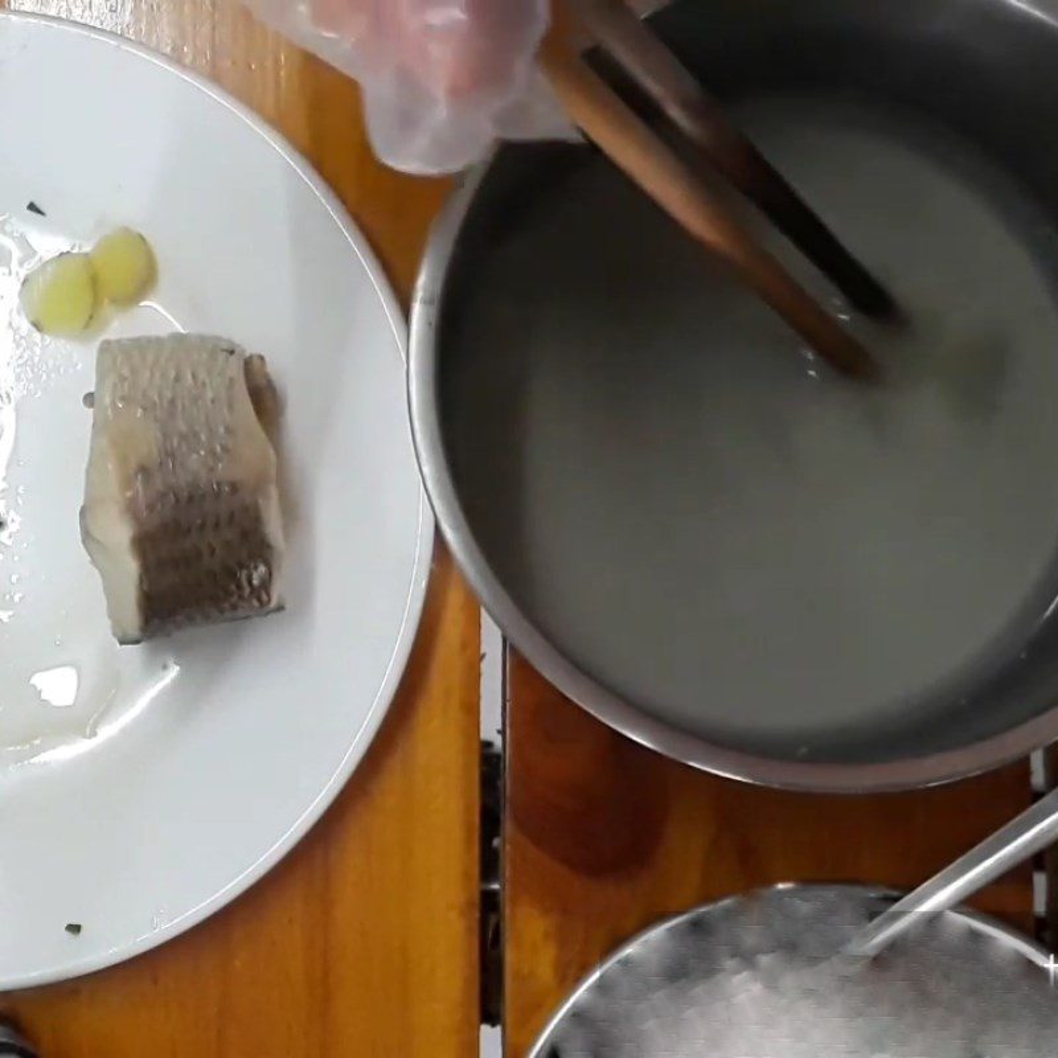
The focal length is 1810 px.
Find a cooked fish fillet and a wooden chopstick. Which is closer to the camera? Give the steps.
Cooked fish fillet: at (181, 486), depth ≈ 55.7 cm
Wooden chopstick: at (692, 204), depth ≈ 47.1 cm
Comparison: 47.1 < 55.7
Closer: wooden chopstick
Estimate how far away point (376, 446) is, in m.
0.55
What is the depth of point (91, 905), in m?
0.54
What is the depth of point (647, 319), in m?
0.55
